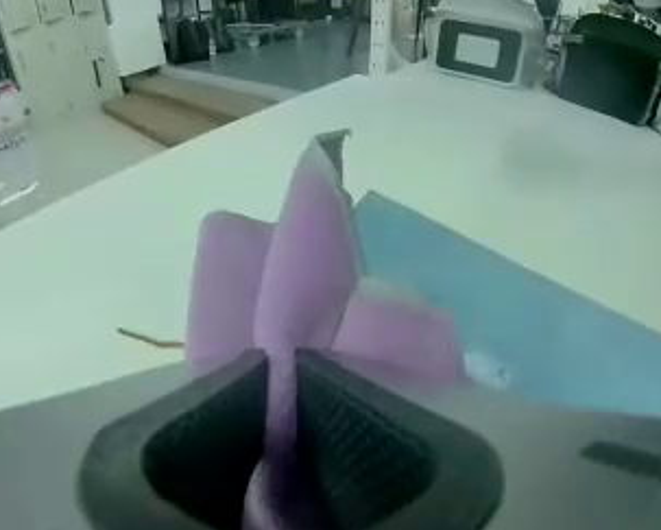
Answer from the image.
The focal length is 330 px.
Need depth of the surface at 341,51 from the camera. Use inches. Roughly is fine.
113 inches
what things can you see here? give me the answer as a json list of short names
["gripper jaws", "purple sheet of soft material", "flat blue item", "white table", "grey and white device", "black chair", "pale cabinets", "steps"]
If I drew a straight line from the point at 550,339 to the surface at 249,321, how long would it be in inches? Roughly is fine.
5 inches
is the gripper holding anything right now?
yes, it has a piece of soft, folded purple material pinched between its jaws.
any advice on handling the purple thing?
it looks thin and floppy, so pinch it firmly and lift it slowly so it doesn't snag or slip.
